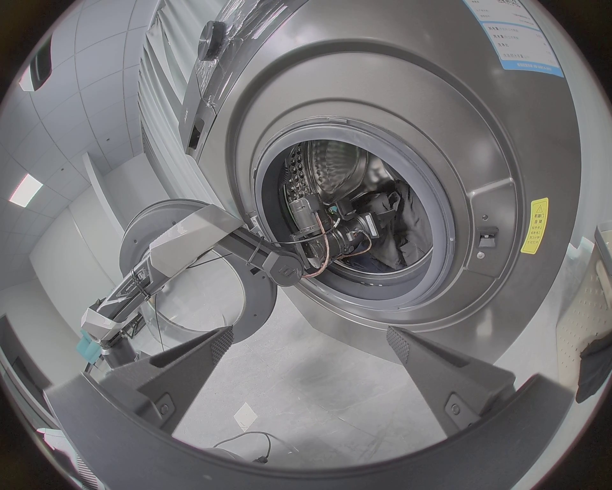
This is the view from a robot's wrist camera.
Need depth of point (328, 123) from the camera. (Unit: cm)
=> 13.5 centimeters
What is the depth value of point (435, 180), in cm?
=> 11.1 centimeters
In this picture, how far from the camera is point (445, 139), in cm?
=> 9.0 centimeters
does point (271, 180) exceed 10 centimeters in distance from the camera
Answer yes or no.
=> yes
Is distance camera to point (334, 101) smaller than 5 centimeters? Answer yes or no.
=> no
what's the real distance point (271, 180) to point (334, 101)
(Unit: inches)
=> 6.6 inches
